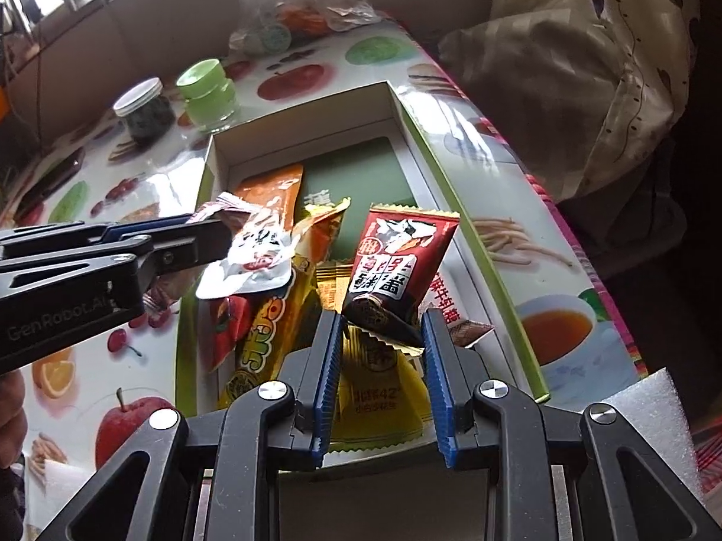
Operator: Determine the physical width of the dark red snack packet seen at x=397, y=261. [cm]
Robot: It measures about 3.0 centimeters.
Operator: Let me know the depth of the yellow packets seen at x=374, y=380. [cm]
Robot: Depth: 11.3 centimeters.
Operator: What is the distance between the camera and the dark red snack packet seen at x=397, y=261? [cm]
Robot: Looks like 13.0 centimeters.
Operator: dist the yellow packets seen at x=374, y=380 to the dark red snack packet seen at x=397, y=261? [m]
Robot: 0.043 meters or so.
